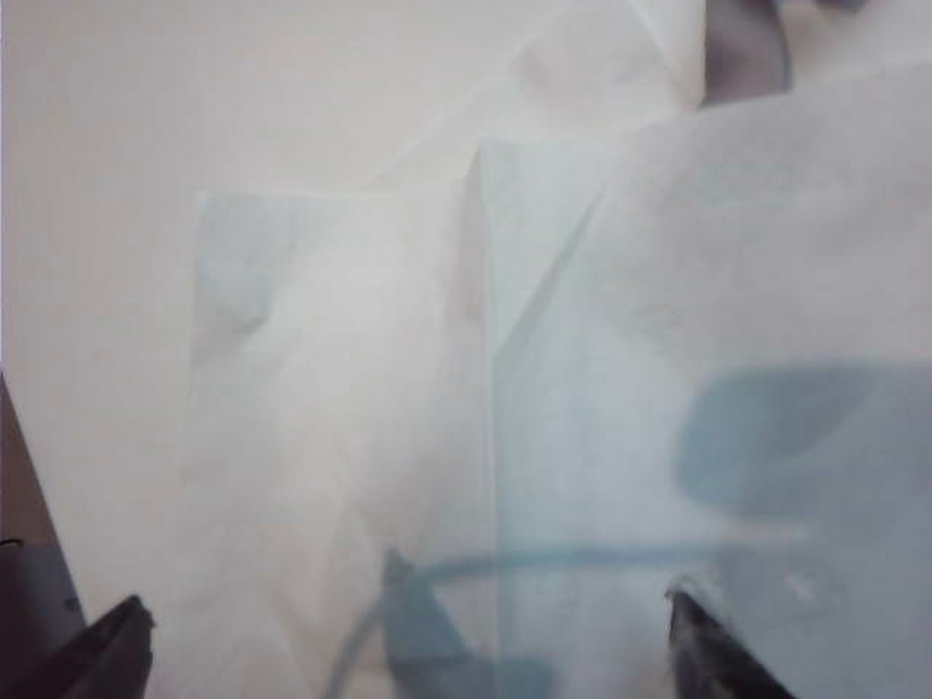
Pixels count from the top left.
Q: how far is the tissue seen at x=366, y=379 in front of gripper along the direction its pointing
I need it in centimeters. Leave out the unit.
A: 8.0
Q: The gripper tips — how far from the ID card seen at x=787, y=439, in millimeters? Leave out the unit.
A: 78
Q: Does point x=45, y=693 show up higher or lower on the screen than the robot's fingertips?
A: lower
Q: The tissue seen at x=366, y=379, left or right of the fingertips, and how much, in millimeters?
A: 21 to the left
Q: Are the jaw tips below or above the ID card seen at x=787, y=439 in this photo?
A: below
